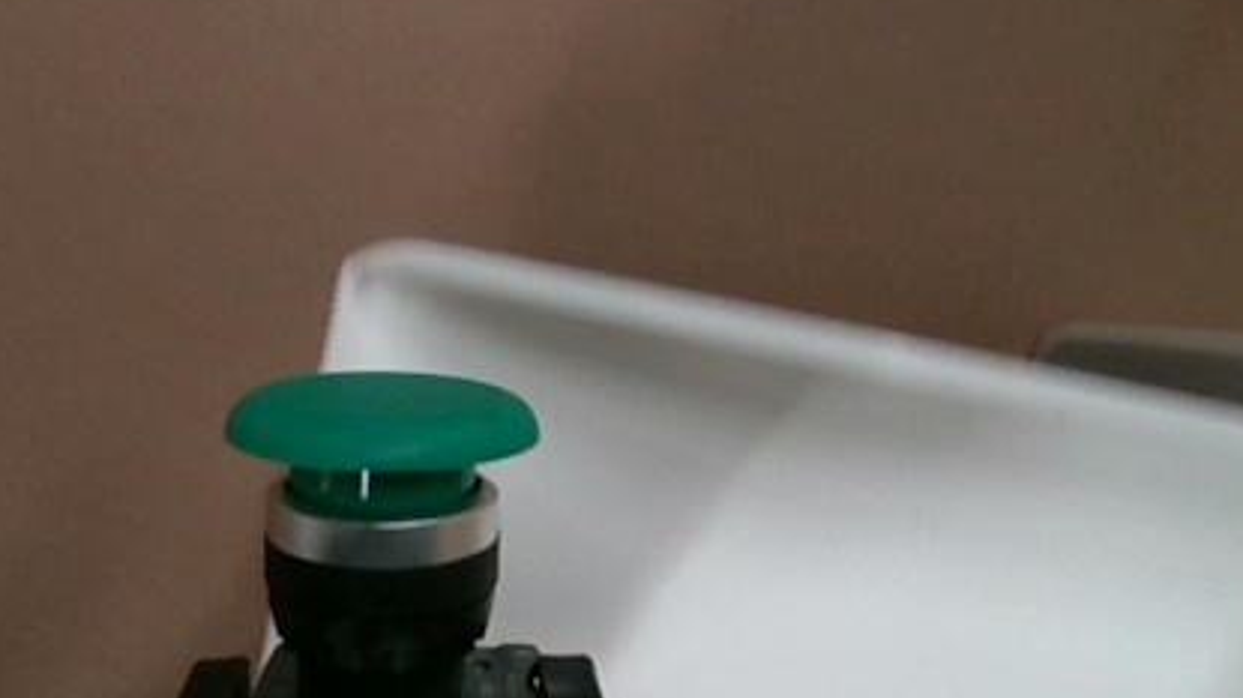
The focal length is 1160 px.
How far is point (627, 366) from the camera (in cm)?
21.7
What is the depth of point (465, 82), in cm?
27.7
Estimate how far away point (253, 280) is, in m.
0.276
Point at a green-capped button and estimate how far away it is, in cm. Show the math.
Position in the image: (372, 441)
Endpoints: (238, 446), (528, 446)
Apparent size = 528 - 238 = 290 px
Real size: about 3.4 cm
Depth = focal length * real size / apparent size = 1160 * 3.4 / 290 = 13.6 cm
